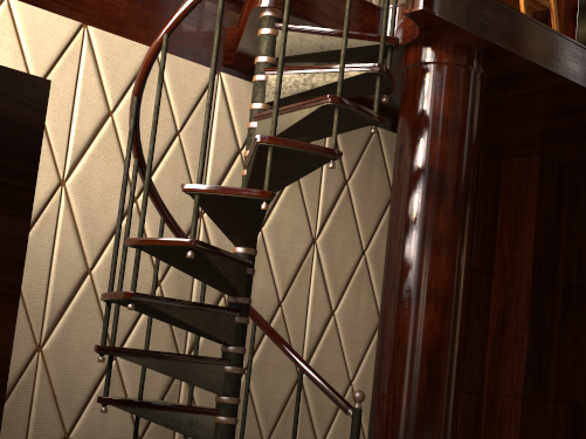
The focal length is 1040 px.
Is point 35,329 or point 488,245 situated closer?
point 35,329

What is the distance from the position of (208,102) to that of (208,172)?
960 millimetres

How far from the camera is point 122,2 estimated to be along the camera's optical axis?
4033 millimetres

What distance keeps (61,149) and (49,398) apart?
2.87 ft

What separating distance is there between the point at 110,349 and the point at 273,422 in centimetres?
114

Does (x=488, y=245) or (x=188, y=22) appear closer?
(x=188, y=22)

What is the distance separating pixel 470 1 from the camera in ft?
11.8

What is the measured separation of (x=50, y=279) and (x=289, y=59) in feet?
3.73

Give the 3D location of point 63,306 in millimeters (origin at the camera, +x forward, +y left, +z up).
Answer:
(3696, 806, -306)

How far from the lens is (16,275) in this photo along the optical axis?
2279mm

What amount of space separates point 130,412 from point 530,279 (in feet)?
7.75

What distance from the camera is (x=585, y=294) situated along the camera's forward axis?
538cm

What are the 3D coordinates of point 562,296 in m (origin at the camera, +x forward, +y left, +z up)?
(5.23, -1.38, -0.39)

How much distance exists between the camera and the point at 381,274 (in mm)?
4742

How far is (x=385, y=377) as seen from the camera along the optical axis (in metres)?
3.61

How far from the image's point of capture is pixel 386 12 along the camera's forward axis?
3.48 meters

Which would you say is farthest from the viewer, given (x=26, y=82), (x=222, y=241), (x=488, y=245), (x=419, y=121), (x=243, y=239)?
(x=488, y=245)

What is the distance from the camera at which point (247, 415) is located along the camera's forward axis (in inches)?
165

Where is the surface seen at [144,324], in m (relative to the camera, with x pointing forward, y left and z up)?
(3.91, 0.55, -0.39)

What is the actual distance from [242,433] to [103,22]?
5.34ft

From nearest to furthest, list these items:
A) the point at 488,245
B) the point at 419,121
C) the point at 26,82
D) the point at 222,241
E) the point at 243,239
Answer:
the point at 26,82 < the point at 243,239 < the point at 419,121 < the point at 222,241 < the point at 488,245

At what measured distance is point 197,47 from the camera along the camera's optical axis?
425cm
